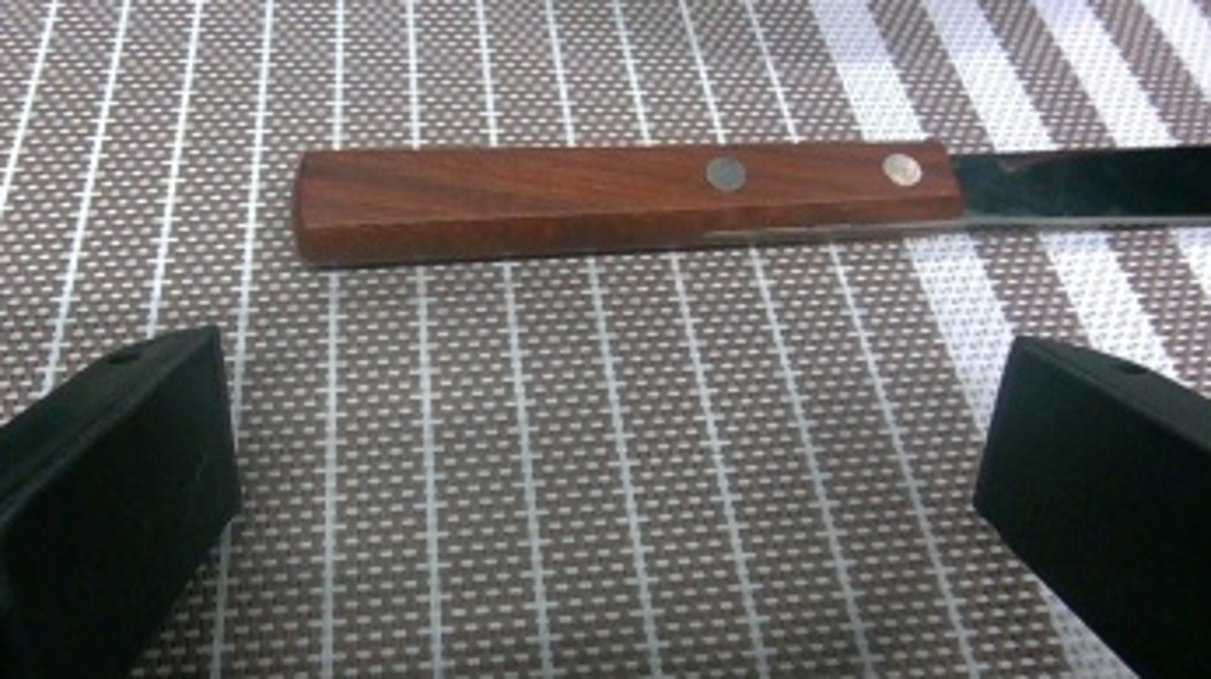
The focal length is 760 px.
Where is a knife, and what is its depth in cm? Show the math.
Position in the image: (393, 204)
Opposite edges: (784, 145), (787, 240)
Size in the image = sqrt((787 - 784)**2 + (240 - 145)**2) = 95 px
True size ~ 1.4 cm
Depth = focal length * true size / size in the image = 760 * 1.4 / 95 = 11.2 cm
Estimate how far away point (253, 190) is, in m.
0.120
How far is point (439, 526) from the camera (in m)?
0.097
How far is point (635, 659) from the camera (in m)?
0.090
